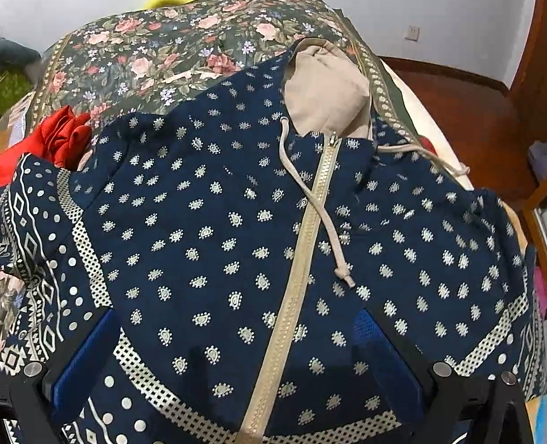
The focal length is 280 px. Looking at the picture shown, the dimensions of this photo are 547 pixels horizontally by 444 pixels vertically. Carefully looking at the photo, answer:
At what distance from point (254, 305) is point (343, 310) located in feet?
0.215

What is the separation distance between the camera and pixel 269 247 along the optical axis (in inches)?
8.28

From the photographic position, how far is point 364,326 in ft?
0.350

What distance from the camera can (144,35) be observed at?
0.462m

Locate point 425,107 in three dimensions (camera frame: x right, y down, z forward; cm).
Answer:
(77.9, -57.0, 115.4)

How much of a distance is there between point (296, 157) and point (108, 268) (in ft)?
0.624

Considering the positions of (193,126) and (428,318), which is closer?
(428,318)

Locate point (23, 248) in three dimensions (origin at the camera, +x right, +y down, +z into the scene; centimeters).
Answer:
(-22.9, 2.2, 17.7)

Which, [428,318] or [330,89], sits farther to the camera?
[330,89]

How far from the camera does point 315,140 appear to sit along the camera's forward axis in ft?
0.803

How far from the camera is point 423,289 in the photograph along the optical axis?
0.193 metres

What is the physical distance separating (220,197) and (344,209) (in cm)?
10.3

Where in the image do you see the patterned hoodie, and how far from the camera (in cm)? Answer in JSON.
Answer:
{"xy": [244, 250], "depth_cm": 20.7}

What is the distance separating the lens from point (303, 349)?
171mm

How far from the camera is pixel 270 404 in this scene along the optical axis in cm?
14.5

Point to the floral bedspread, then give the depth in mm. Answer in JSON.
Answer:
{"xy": [176, 39], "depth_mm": 449}

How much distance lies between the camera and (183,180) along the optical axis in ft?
0.765

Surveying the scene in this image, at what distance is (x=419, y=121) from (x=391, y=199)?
0.229 metres

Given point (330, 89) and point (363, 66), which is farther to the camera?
point (363, 66)
